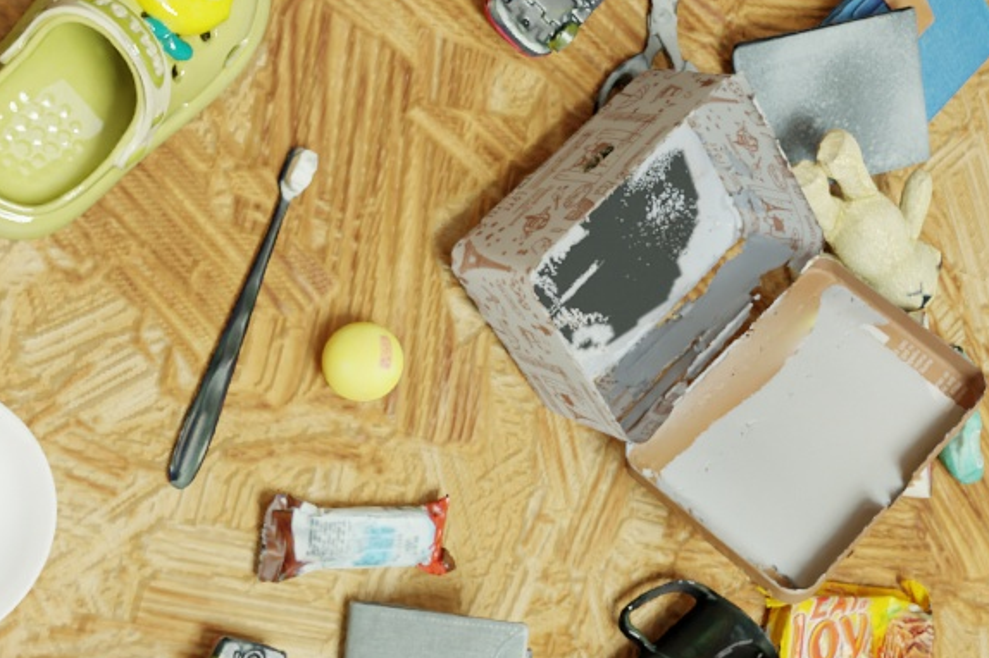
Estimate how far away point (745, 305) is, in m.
0.802
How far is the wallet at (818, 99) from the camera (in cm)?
95.7
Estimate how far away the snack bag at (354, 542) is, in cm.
81.0
